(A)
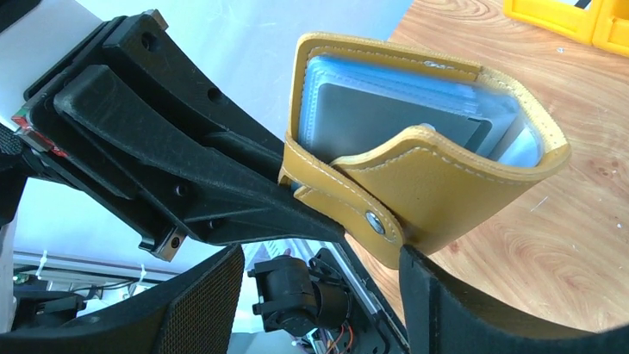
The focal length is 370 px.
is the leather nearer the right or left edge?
Right.
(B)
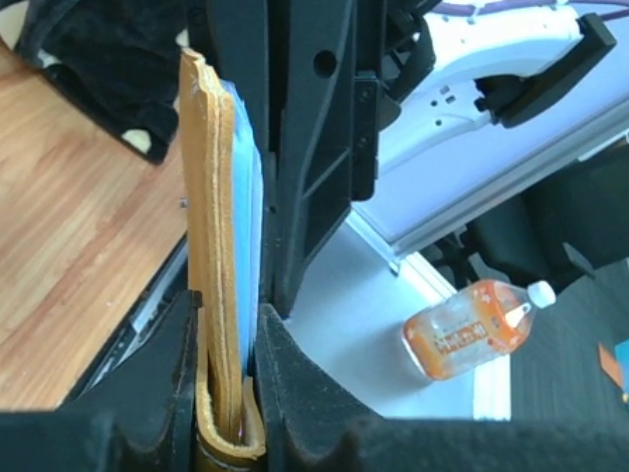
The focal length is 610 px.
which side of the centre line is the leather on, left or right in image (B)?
Left.
